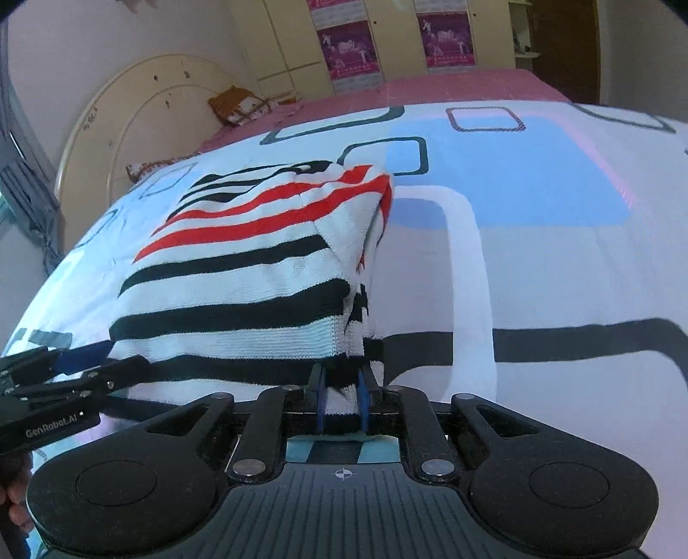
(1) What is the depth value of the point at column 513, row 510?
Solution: 1.6 inches
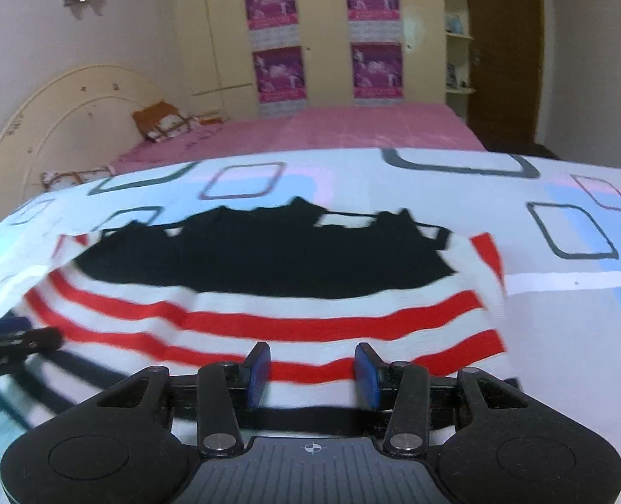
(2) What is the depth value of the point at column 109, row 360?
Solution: 6.9 inches
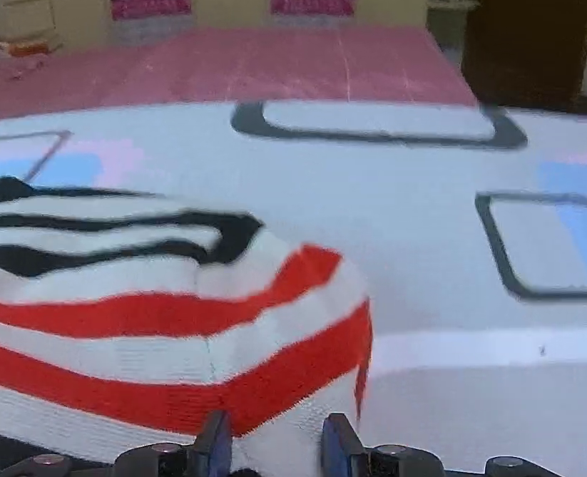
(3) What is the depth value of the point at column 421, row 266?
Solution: 11.0 inches
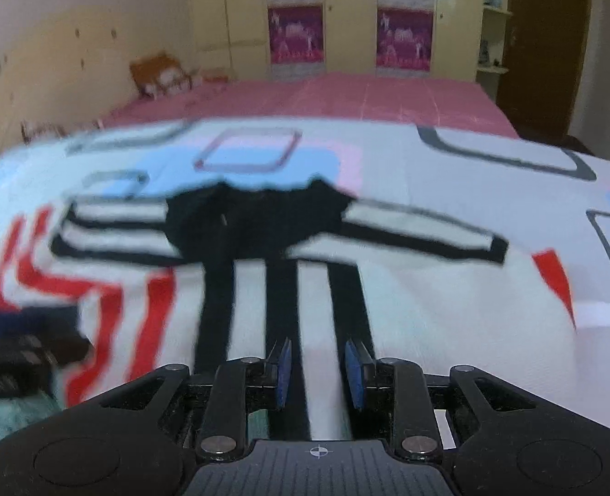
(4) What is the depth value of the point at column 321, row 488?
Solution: 1.8 inches
